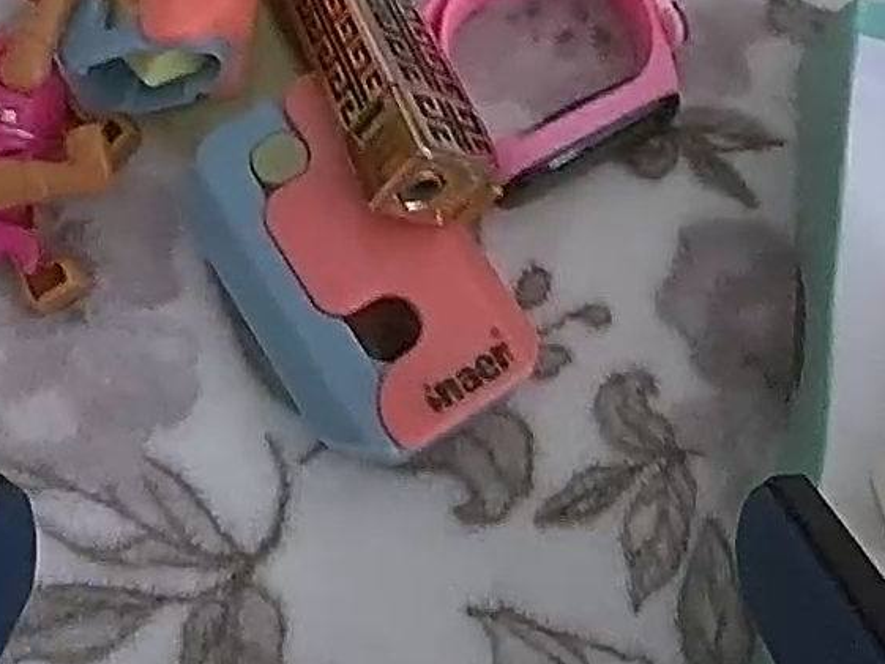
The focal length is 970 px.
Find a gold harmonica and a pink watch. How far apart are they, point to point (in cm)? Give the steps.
Gold harmonica: at (374, 54), depth ~ 16.5 cm
Pink watch: at (557, 70), depth ~ 20.5 cm
Gap across the image ~ 3.9 cm
Depth gap = 20.5 - 16.5 = 4.0 cm
Total distance = sqrt(gap across the image**2 + depth gap**2) = sqrt(3.9**2 + 4.0**2) = 5.6 cm
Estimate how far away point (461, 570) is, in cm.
17.2
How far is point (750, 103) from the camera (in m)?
0.204
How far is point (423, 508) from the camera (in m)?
0.175
